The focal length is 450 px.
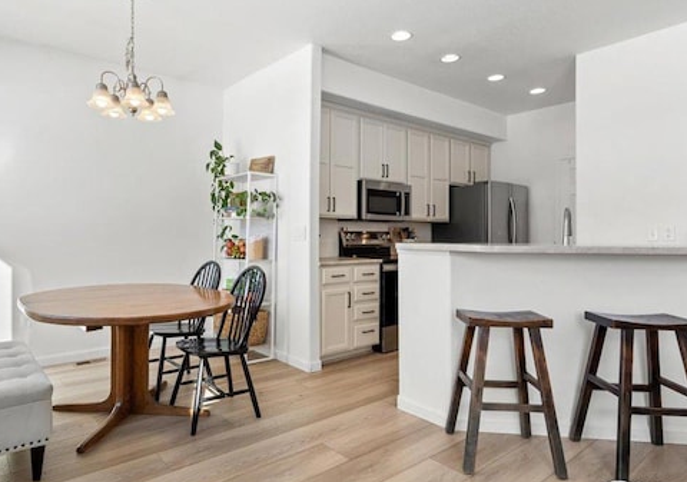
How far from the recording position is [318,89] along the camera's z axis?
3.74m

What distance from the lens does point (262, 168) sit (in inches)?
163

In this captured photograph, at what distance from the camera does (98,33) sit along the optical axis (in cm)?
336

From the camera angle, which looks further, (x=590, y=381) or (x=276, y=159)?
(x=276, y=159)

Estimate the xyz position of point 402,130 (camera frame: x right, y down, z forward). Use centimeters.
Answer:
(64, -121, 500)

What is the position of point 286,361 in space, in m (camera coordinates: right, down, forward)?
(-0.50, 1.05, 3.88)

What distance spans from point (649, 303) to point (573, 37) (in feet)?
7.49

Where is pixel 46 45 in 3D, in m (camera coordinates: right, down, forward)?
(-2.44, -1.61, 3.55)

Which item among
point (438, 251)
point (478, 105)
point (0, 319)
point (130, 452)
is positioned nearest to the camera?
point (130, 452)

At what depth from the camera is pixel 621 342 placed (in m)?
2.19

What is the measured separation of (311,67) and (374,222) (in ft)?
6.46

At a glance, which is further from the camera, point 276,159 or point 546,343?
point 276,159

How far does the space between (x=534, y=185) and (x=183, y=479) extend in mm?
5137

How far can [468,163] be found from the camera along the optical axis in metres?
5.83

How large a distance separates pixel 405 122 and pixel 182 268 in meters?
2.84

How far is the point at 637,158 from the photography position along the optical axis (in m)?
3.66

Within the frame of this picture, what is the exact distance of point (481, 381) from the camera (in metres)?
2.21

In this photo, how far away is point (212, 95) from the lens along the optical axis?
4.65 metres

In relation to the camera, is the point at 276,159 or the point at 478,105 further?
the point at 478,105

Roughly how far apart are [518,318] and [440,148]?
3500 mm

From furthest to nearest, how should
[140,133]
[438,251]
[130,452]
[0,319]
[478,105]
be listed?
[478,105] → [140,133] → [0,319] → [438,251] → [130,452]

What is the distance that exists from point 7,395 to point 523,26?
3939 millimetres

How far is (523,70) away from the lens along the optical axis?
4381 millimetres
